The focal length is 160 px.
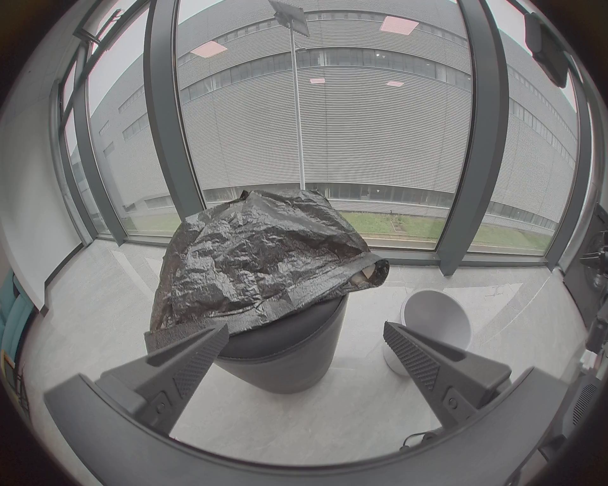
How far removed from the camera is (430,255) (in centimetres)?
80.0

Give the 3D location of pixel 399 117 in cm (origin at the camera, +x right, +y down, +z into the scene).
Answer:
(38.7, -51.4, 50.4)

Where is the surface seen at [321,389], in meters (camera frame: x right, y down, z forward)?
(0.056, 0.460, 0.413)

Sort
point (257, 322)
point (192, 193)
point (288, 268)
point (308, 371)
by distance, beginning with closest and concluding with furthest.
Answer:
point (257, 322) → point (288, 268) → point (308, 371) → point (192, 193)

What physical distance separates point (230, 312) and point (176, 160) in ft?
2.963

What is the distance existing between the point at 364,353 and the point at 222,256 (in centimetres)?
57.1

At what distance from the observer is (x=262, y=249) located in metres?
0.207

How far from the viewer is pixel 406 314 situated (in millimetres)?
443

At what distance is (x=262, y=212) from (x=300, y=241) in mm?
77

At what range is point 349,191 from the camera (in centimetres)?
74.0

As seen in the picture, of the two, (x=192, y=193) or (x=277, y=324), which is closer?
(x=277, y=324)

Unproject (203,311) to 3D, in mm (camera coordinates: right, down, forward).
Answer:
(-119, 80, 168)

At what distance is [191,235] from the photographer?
222 millimetres

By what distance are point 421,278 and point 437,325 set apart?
0.371m

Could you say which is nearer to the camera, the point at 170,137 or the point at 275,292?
the point at 275,292

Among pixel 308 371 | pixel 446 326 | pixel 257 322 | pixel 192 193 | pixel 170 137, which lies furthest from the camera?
pixel 192 193

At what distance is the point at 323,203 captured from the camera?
26.2cm

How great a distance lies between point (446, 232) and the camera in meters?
0.715

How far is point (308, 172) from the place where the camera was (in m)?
0.718

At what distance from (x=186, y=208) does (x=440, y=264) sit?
1.466 metres

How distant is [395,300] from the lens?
660 millimetres

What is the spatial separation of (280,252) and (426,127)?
79.2 cm

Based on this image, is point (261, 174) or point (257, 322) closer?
point (257, 322)
